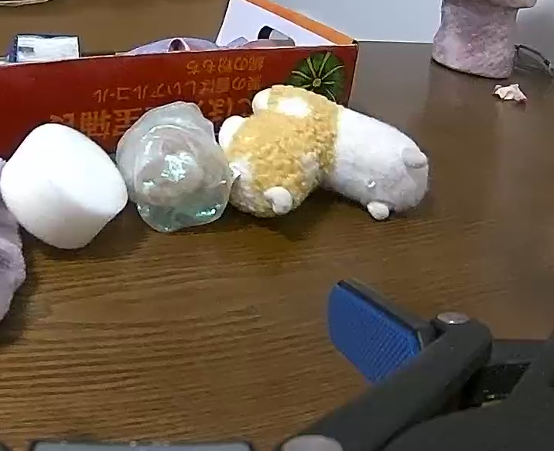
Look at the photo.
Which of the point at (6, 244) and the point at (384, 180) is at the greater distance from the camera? That's the point at (384, 180).
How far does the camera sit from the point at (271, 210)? It's 31.4 centimetres away.
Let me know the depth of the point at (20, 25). It's about 49.7 centimetres away.
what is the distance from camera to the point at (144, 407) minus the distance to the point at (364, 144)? Just about -13.1 centimetres.
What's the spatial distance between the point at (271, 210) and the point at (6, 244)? Looks like 13.9 centimetres.
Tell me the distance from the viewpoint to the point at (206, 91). Maybe 38.7 centimetres.
